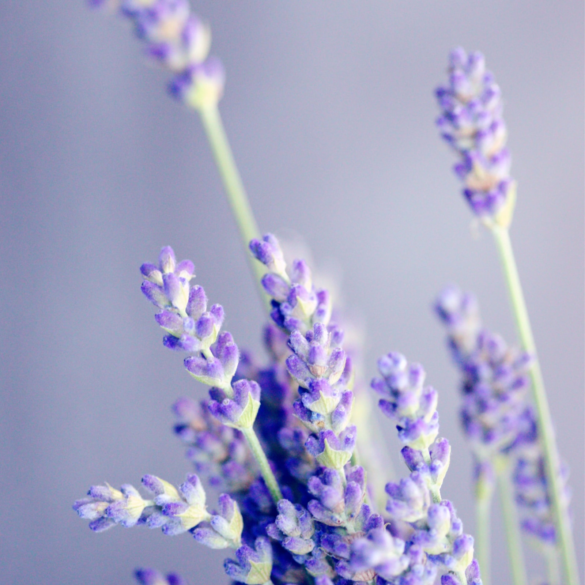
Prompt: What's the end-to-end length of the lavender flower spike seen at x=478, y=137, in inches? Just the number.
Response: 1.6

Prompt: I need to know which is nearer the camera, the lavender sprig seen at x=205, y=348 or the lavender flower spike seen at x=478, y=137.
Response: lavender sprig

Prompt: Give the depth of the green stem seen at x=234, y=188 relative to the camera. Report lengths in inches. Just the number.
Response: 8.9

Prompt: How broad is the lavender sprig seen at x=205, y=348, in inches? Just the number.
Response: 0.4

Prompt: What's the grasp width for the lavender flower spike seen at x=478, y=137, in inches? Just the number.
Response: 0.5

